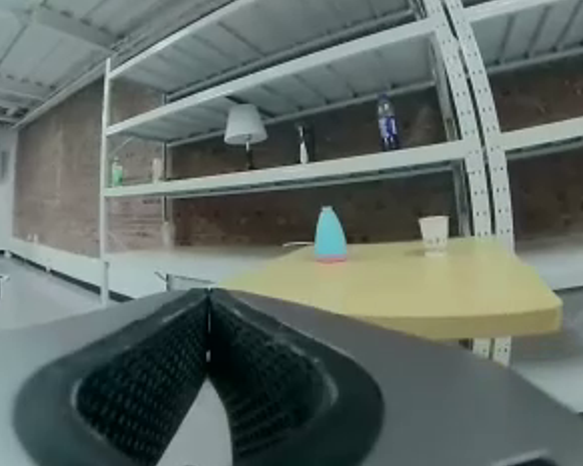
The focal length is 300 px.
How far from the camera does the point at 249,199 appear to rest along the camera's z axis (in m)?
1.979

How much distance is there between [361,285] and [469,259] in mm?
291

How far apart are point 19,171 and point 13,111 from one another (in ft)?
3.612

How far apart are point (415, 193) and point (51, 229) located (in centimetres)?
415.0

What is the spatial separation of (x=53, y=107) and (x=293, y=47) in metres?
3.793

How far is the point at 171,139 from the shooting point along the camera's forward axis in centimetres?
204.1

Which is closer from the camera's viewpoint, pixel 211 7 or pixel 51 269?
pixel 211 7

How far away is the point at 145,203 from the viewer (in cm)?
241.2

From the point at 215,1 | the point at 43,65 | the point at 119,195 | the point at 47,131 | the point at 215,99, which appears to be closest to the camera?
the point at 215,99

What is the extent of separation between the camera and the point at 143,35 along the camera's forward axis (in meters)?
2.179

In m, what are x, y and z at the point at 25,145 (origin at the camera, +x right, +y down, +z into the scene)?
(-4.439, -1.230, 3.682)

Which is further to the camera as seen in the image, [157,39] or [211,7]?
[157,39]

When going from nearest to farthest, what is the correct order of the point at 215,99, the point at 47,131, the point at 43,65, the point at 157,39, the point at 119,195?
the point at 215,99, the point at 119,195, the point at 157,39, the point at 43,65, the point at 47,131

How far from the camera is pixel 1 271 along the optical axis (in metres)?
3.062

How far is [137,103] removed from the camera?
93.33 inches

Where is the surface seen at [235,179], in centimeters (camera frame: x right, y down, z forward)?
(-22.7, -21.8, 122.6)

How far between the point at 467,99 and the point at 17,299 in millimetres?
3678

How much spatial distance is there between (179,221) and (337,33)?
5.752 feet

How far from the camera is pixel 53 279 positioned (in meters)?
3.085

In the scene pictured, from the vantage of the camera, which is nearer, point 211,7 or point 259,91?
point 259,91

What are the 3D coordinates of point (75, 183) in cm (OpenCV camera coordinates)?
(-249.3, -46.1, 292.4)

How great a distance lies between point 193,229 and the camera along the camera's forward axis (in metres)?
2.207

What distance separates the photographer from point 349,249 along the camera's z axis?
1.022 meters
